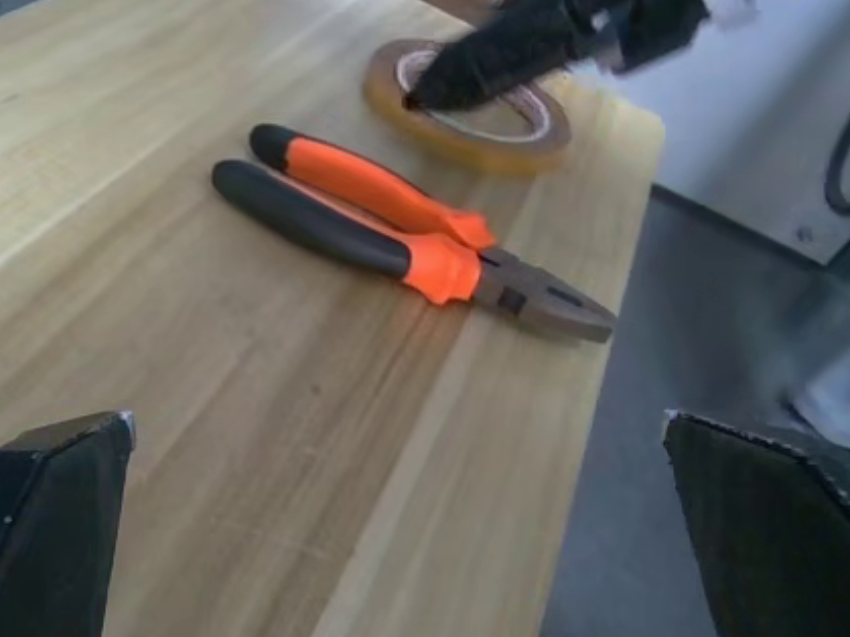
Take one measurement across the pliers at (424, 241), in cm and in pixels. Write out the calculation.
Actual size ≈ 16.2 cm
Opposite edges: (242, 161), (612, 325)
Apparent size = √((612 - 242)² + (325 - 161)²) = 405 px
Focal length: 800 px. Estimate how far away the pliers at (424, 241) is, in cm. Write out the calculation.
Distance = focal length × actual size / apparent size = 800 × 16.2 / 405 = 32.0 cm
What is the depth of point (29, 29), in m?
0.37
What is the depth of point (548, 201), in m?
0.39
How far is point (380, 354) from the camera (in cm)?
28.9
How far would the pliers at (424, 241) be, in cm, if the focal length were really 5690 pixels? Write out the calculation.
Distance = focal length × actual size / apparent size = 5690 × 16.2 / 405 = 227.6 cm
